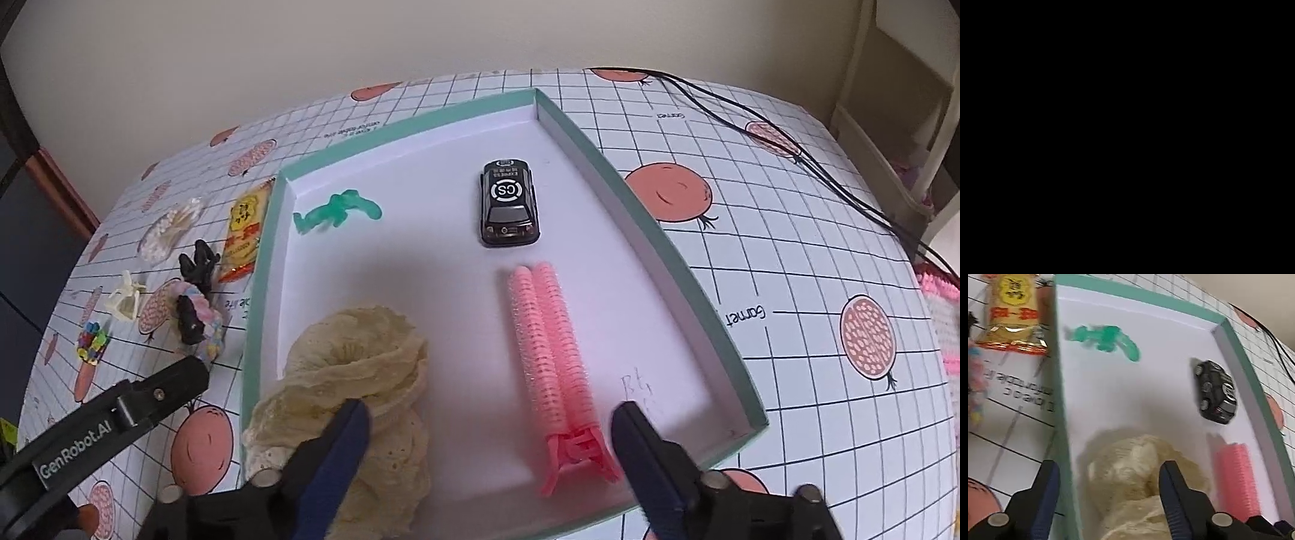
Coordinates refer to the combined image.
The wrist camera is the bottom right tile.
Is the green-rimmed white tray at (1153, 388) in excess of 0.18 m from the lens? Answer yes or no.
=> yes
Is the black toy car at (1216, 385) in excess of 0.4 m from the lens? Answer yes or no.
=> no
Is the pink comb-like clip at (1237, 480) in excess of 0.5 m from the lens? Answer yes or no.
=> no
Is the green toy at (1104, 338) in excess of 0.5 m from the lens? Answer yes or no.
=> no
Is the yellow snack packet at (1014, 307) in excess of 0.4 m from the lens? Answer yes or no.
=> no
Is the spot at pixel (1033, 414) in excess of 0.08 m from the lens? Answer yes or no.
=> yes
